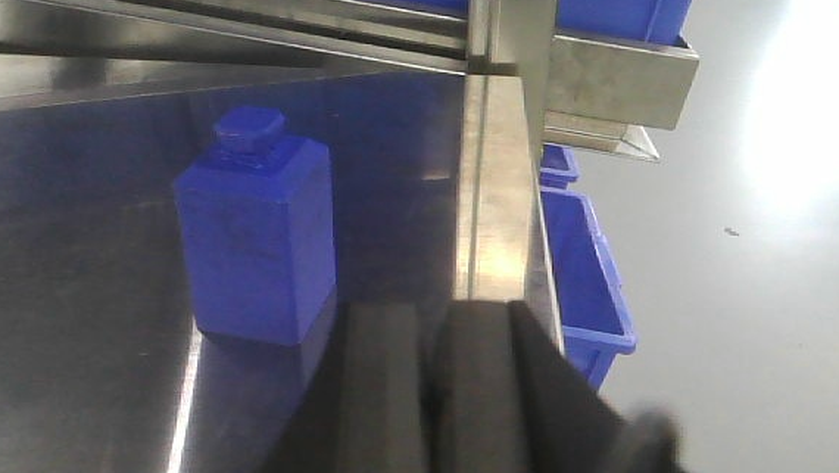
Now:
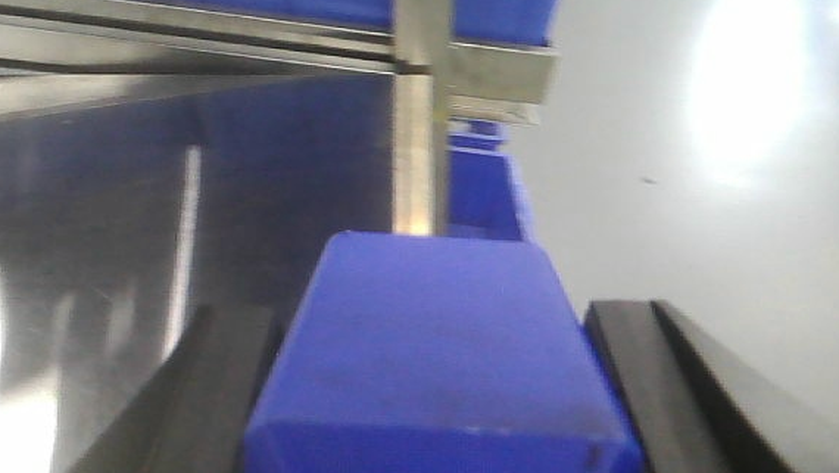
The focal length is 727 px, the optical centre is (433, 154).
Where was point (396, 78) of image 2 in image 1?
[469, 80]
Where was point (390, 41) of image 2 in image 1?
[460, 30]
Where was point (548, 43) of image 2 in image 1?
[684, 43]
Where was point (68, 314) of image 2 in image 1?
out of view
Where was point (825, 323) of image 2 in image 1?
out of view
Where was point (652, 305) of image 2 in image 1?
on the gripper
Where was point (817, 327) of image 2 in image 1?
out of view
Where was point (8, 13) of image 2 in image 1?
out of view
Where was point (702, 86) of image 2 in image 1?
[796, 125]
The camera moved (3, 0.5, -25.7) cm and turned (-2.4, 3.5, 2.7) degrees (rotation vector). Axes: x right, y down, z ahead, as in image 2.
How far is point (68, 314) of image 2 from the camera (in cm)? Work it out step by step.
Match in image 1: out of view, so can't triangulate
Estimated depth ≈ 46.6 cm
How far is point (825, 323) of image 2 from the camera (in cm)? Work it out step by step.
Match in image 1: out of view, so can't triangulate
Estimated depth ≈ 165.2 cm
